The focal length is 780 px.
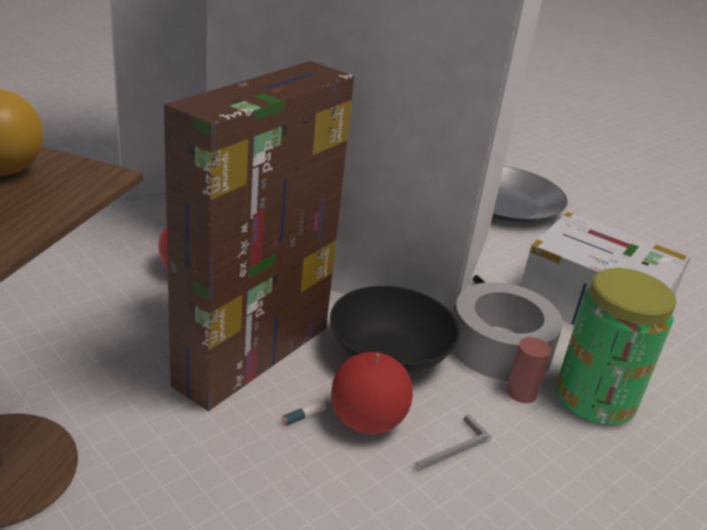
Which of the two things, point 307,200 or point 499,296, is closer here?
point 307,200

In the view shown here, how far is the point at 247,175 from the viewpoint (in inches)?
24.91

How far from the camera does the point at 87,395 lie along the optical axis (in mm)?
728

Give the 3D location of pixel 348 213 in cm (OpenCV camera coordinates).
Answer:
(-0.5, -5.7, 86.2)

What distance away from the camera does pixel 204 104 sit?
60.5cm

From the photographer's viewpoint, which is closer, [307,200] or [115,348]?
[307,200]

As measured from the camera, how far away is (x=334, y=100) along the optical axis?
0.693 m

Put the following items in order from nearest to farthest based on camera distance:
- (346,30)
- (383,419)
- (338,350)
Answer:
(383,419)
(346,30)
(338,350)

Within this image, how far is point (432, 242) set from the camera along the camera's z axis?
33.29 inches

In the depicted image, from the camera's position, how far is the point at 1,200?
50.2cm

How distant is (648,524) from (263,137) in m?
0.464

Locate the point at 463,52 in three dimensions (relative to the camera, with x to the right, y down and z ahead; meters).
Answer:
(0.104, -0.202, 0.736)

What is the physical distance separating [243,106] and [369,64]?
0.205 meters

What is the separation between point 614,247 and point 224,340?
486 mm

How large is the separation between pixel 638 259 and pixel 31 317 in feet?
2.223

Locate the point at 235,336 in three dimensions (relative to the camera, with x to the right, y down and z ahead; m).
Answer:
(-0.108, 0.066, 0.713)

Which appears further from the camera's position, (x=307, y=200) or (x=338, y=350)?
(x=338, y=350)

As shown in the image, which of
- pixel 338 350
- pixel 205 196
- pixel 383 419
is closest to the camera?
pixel 205 196

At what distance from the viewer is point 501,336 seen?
0.797 m

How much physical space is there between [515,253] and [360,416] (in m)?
0.440

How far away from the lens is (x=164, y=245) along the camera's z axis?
2.875 ft

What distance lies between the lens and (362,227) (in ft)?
2.837

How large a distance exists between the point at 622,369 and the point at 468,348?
159mm
